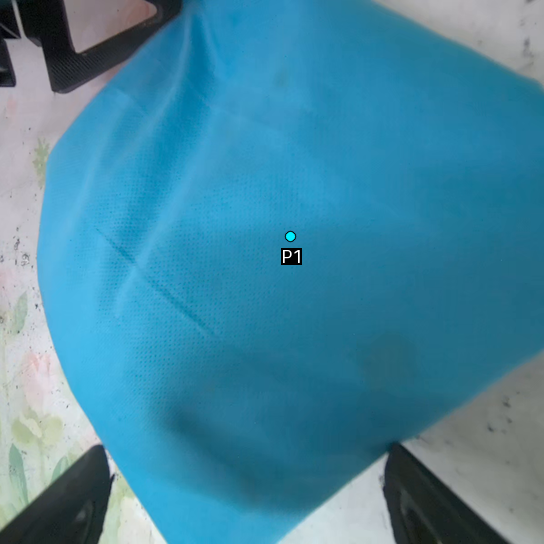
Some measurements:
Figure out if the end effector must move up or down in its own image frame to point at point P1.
Up

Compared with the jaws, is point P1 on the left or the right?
Right

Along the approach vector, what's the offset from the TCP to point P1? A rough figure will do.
Approximately 0.05 m

